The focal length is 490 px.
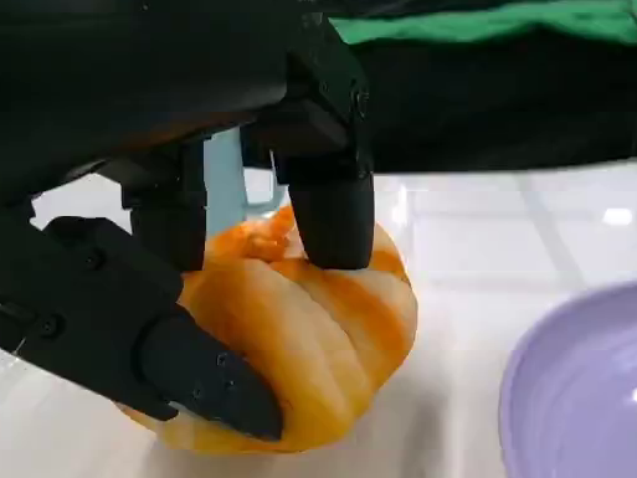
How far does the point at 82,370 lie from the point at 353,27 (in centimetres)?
63.0

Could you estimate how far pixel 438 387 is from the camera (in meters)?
0.199

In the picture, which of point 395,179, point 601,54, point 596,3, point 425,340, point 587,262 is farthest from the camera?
point 596,3

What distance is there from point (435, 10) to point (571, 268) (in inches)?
20.33

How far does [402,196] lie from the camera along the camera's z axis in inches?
15.04

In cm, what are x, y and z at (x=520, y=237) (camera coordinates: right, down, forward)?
(12.5, -0.1, 30.8)

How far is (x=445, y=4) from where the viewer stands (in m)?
0.698

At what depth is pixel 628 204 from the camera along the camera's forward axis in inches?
13.26

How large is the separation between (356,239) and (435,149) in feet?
1.580

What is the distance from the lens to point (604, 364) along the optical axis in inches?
7.37

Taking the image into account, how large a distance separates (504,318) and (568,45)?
436 mm

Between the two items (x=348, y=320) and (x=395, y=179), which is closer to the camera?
(x=348, y=320)

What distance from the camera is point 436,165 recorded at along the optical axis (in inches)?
23.62

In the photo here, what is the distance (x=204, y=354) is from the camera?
0.101 m

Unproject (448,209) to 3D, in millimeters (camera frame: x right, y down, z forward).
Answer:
(93, -22, 356)

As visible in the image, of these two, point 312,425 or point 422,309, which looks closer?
point 312,425

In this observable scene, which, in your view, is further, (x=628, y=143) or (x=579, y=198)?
(x=628, y=143)

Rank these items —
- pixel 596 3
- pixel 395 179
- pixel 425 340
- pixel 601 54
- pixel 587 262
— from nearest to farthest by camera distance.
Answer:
pixel 425 340, pixel 587 262, pixel 395 179, pixel 601 54, pixel 596 3

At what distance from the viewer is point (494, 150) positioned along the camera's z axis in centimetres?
58.4

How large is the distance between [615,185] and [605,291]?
0.674 ft

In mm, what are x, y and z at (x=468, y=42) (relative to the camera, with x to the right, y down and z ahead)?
(170, -224, 559)

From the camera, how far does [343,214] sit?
14.1cm

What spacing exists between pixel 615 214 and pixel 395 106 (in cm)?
32.0
